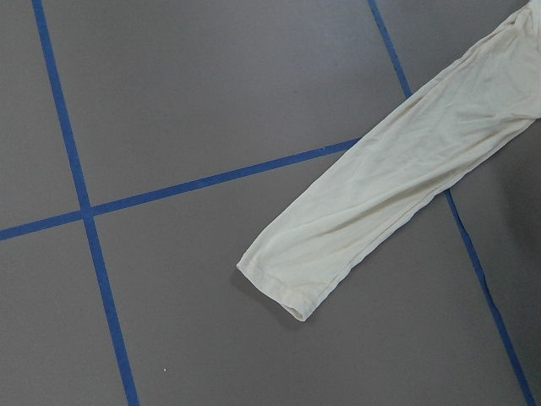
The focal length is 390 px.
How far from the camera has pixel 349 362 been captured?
414mm

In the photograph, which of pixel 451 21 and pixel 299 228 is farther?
pixel 451 21

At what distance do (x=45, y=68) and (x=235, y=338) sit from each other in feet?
1.163

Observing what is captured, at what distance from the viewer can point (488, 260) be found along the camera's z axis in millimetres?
466

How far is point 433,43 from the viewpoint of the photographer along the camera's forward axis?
521 mm

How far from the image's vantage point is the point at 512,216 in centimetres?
48.4

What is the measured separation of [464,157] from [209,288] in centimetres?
34.3

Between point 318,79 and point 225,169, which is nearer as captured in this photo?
point 225,169

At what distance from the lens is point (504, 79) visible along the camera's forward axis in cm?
52.5

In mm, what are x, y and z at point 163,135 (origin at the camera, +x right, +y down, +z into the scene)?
(-118, -76, 432)

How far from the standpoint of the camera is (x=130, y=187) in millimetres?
414

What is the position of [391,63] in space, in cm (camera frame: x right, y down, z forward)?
(15.5, -18.2, 50.3)

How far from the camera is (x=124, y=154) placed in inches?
16.56

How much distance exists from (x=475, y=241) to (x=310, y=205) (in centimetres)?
20.6

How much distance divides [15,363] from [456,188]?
506 millimetres

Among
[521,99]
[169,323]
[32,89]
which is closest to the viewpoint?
[169,323]

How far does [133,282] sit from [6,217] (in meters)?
0.140

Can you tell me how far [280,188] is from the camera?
44.2 cm

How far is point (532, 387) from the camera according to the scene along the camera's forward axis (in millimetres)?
441

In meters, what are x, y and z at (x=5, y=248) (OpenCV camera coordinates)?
(-0.259, 0.042, 0.381)

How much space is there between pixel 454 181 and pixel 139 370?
40.8 centimetres

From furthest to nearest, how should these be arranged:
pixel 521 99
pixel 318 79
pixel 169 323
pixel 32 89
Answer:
pixel 521 99, pixel 318 79, pixel 32 89, pixel 169 323

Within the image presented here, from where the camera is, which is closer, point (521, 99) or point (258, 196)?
point (258, 196)
